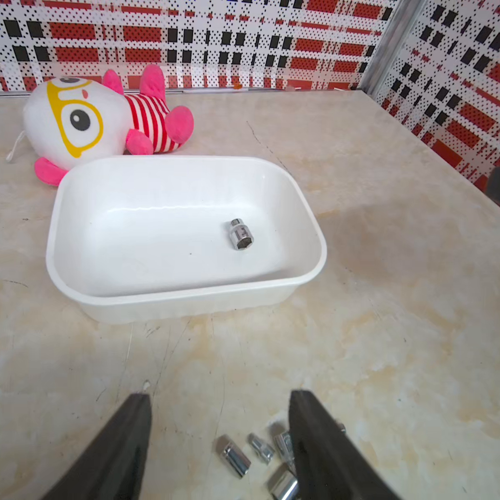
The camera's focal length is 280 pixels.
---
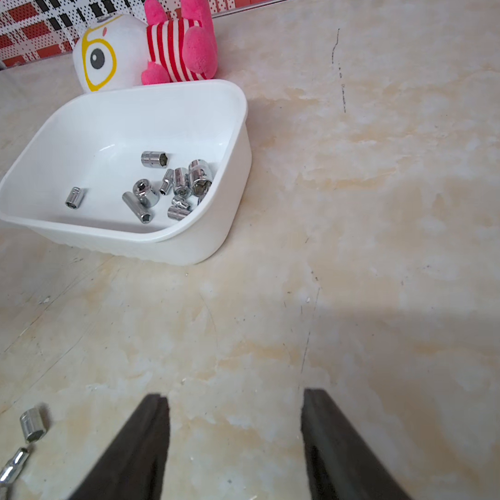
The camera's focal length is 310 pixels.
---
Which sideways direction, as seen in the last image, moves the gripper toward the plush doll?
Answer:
left
